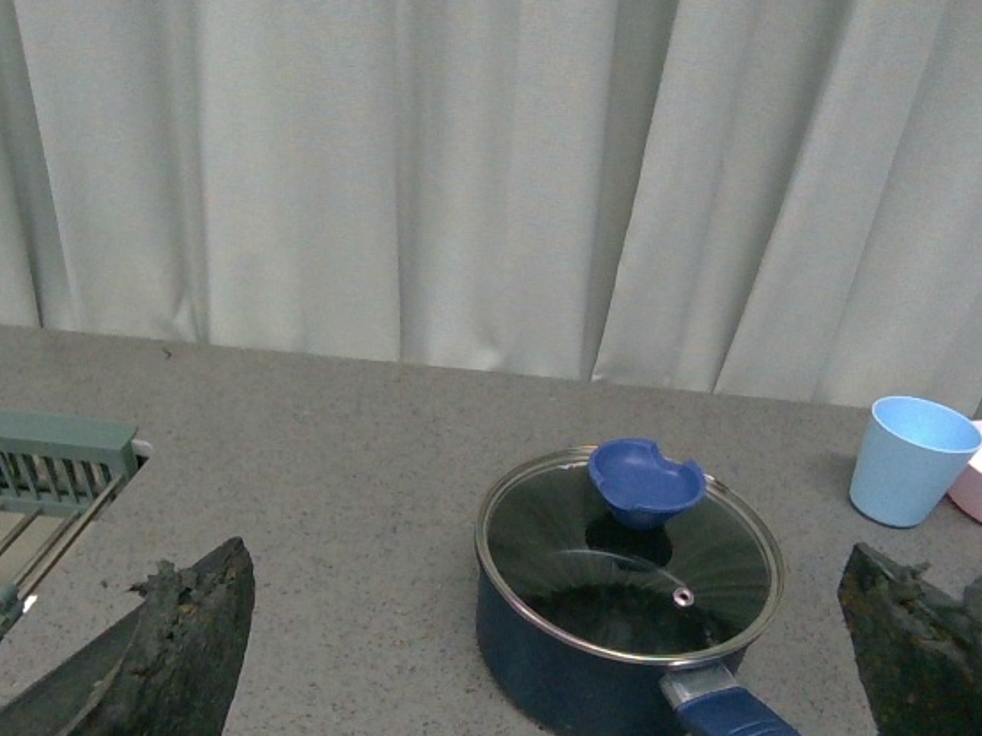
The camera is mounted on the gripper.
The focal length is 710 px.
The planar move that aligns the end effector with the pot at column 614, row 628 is 6 cm to the right and 20 cm down.
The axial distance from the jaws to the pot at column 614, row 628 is 18 cm.
